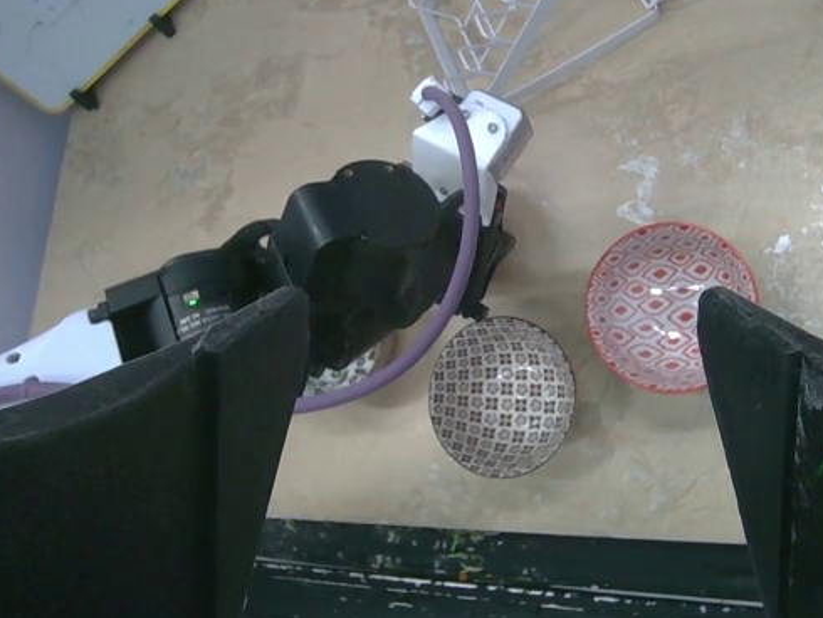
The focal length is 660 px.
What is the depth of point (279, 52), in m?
0.75
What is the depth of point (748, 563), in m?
0.44
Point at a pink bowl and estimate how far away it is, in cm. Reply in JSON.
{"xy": [650, 281], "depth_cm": 49.9}
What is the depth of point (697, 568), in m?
0.45
